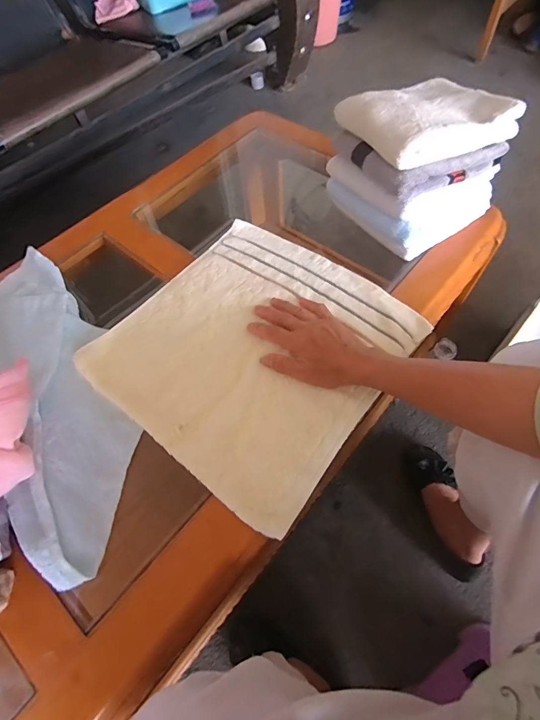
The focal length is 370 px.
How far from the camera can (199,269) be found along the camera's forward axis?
0.560 metres

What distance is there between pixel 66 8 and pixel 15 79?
1.099 ft

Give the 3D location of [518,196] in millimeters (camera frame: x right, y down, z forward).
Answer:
(728, -478, 1092)

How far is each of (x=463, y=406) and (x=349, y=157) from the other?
1.253ft

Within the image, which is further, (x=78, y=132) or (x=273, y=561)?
(x=78, y=132)

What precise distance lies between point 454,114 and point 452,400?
14.69 inches

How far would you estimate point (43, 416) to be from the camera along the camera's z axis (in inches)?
17.24

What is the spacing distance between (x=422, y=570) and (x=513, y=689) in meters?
0.428

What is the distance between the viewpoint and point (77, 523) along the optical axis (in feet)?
1.258

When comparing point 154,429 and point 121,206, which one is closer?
point 154,429

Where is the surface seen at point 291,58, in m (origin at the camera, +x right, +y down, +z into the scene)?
(0.083, -1.166, 1.442)

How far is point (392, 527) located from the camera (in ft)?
2.370

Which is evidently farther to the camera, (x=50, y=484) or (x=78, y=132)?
(x=78, y=132)

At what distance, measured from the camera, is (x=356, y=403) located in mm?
440

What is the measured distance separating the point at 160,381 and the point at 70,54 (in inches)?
49.47

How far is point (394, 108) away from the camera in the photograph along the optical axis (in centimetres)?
47.9

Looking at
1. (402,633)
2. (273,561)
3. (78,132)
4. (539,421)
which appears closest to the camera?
(539,421)

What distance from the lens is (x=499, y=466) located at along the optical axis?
40.7cm

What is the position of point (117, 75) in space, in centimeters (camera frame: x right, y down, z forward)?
(-39.9, -74.4, 97.6)

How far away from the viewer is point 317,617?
670 millimetres

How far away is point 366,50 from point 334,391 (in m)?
1.889

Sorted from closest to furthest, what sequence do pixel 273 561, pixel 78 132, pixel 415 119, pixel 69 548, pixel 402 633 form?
pixel 69 548, pixel 415 119, pixel 402 633, pixel 273 561, pixel 78 132

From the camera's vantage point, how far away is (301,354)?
0.446 m
